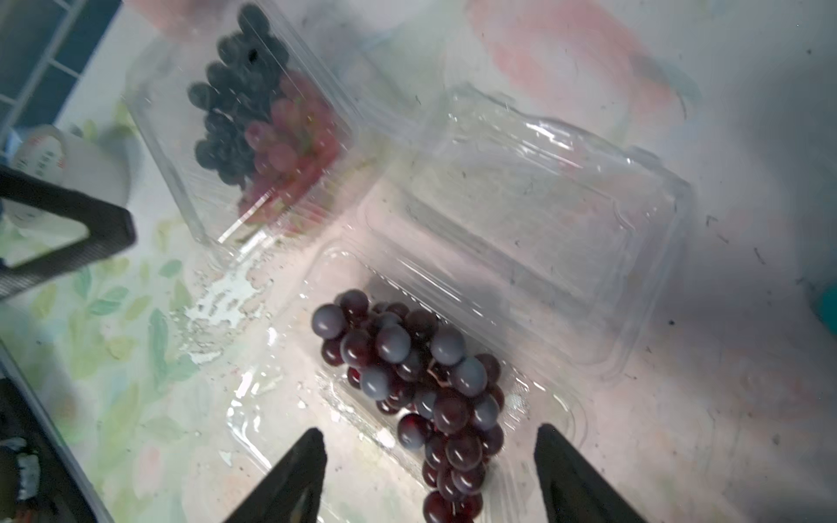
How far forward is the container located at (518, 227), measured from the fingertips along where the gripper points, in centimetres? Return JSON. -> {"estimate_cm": 13.5}
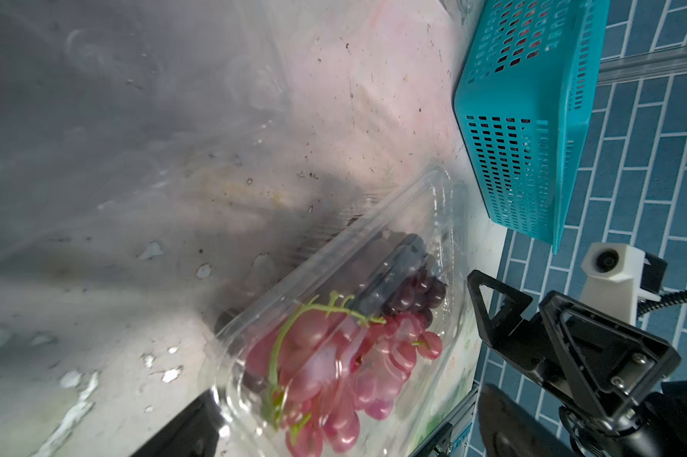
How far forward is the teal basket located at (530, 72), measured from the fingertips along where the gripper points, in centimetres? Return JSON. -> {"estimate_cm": 19.5}
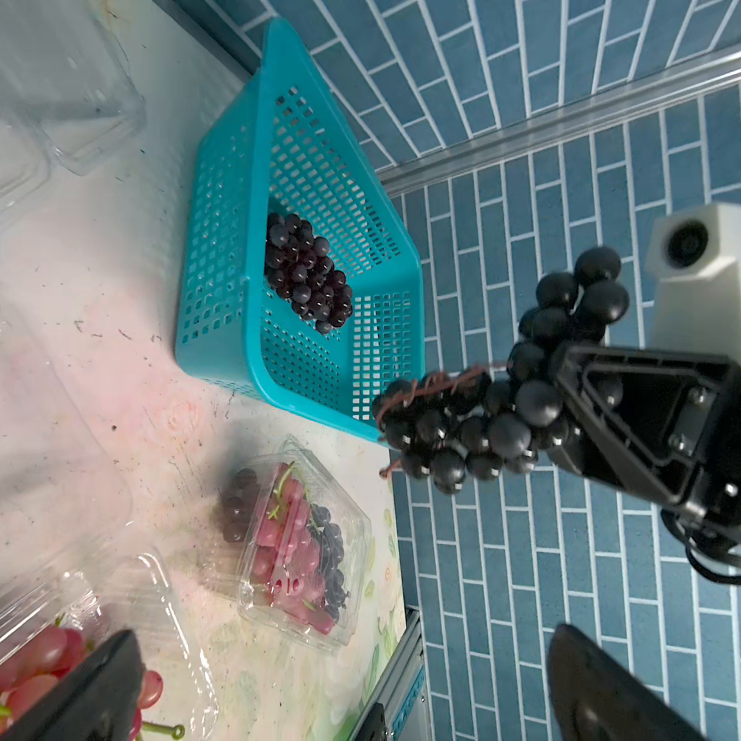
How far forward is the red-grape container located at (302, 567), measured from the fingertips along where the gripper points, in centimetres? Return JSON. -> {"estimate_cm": 17.4}
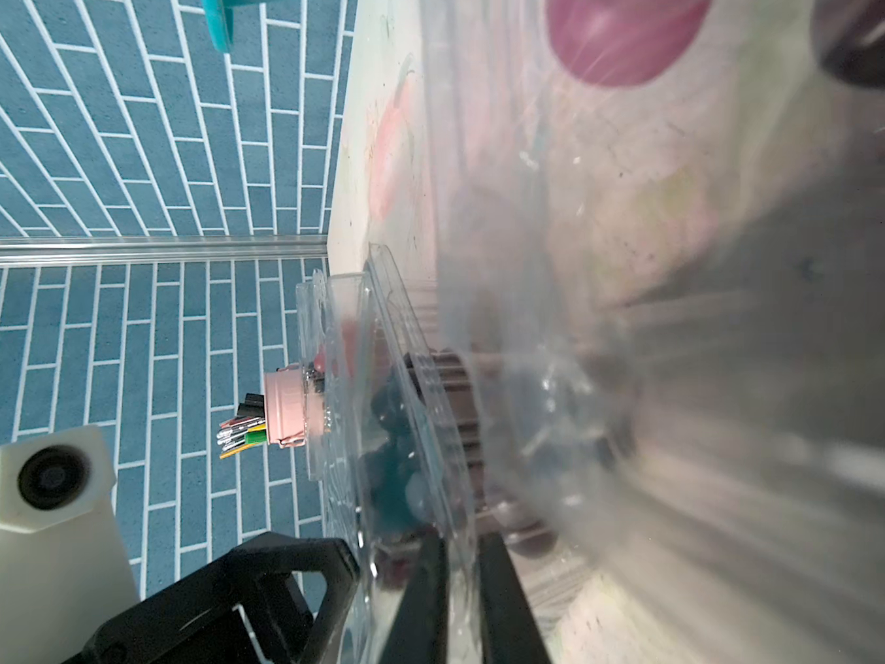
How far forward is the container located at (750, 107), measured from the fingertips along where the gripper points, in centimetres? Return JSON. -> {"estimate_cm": 3.2}
